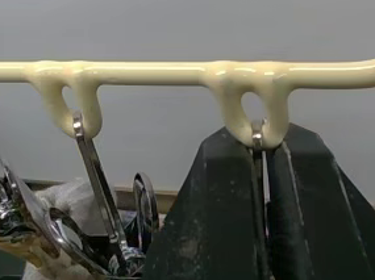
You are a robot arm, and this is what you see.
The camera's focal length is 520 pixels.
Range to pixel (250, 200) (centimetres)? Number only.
7.3
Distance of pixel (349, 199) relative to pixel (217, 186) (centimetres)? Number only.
1.9
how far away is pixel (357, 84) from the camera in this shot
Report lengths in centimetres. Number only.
8.4
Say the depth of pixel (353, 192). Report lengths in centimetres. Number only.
7.4
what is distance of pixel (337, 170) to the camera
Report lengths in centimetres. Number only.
7.9
